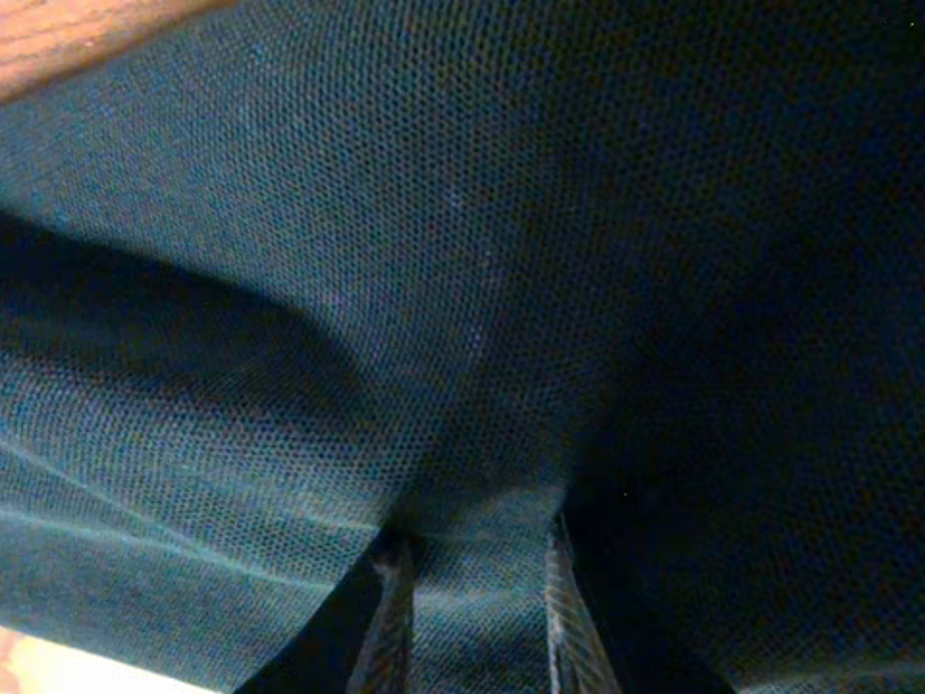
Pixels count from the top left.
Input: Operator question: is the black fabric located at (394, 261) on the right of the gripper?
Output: No
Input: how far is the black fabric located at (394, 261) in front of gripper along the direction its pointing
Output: I'd say 14 millimeters.
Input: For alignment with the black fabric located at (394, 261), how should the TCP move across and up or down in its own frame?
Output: The gripper should go 12 millimeters to the left and 45 millimeters up.
